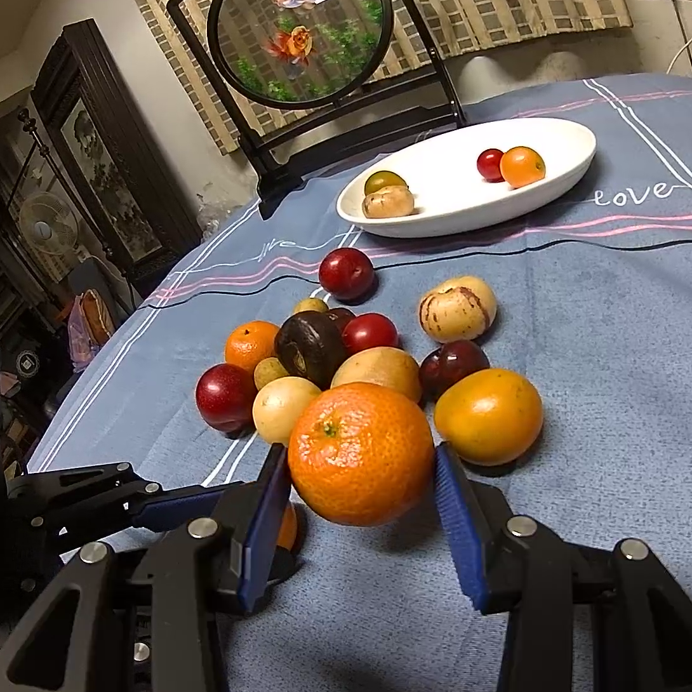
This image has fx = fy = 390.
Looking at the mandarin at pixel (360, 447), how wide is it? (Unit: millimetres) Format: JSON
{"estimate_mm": 43}
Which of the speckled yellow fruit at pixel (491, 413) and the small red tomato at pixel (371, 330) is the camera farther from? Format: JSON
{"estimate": "small red tomato"}
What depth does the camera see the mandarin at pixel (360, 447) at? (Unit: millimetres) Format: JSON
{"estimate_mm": 105}
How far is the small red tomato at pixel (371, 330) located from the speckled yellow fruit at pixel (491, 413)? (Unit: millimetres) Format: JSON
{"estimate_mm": 96}
